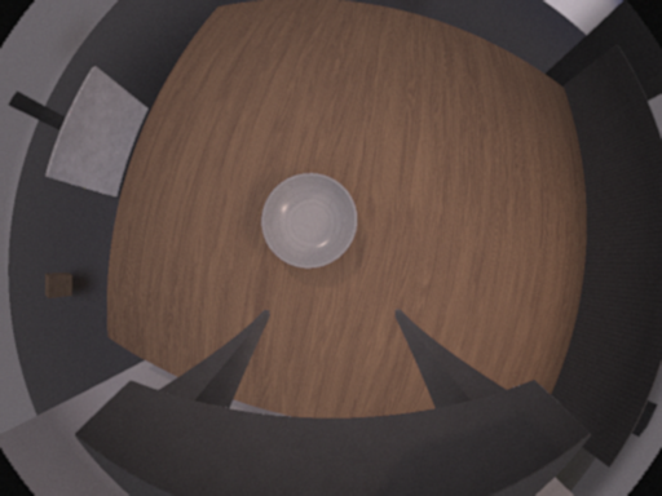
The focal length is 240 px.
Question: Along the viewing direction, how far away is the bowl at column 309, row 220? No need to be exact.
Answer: roughly 39 cm

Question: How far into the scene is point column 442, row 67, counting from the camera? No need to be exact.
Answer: roughly 41 cm

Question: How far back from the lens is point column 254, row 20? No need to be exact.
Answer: roughly 42 cm

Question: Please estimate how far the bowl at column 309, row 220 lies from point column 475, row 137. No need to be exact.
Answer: roughly 38 cm

